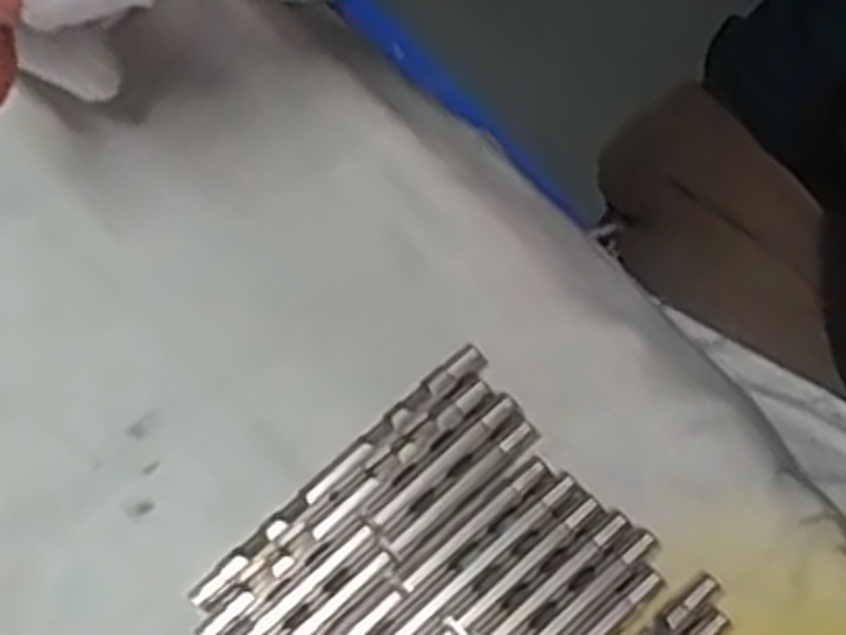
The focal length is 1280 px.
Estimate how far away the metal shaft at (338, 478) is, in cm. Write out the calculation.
Endpoints: (201, 619), (484, 362)
Real size ≈ 7.0 cm
Size in pixels = √((484 − 201)² + (619 − 362)²) = 382 px
Distance = focal length × real size ÷ size in pixels = 1280 × 7.0 ÷ 382 = 23.5 cm
